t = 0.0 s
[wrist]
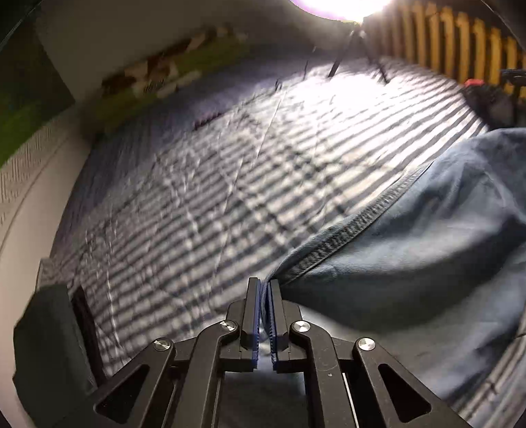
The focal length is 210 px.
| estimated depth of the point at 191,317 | 19.2 centimeters |
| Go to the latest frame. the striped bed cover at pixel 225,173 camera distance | 30.6 centimeters |
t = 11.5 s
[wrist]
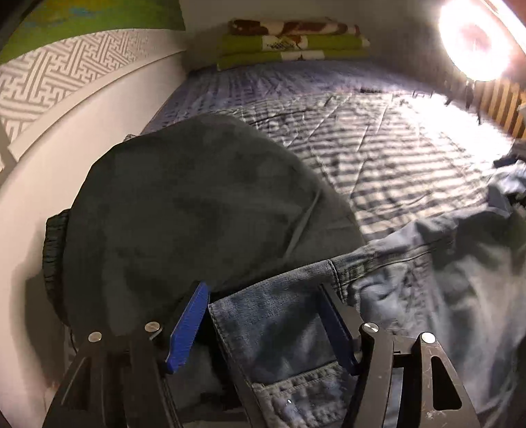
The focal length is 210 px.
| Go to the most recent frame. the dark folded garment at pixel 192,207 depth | 15.3 centimeters |
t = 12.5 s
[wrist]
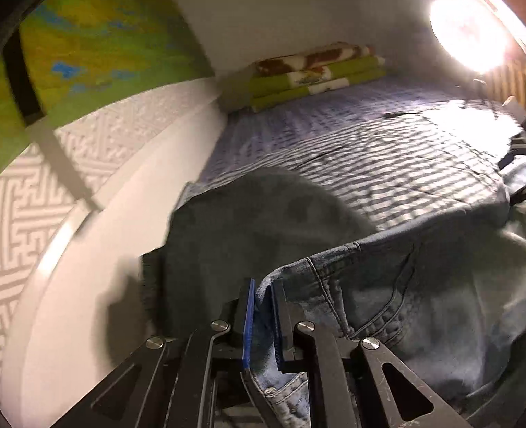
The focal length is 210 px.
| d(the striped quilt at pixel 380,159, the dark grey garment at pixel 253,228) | 32.3 centimeters |
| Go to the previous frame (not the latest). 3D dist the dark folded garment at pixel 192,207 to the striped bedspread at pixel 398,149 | 33.9 centimeters |
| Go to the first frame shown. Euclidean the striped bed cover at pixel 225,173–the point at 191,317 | 20.4 centimeters |
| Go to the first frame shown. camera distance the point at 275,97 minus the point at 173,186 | 9.1 centimeters |
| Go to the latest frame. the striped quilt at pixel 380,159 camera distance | 38.4 centimeters |
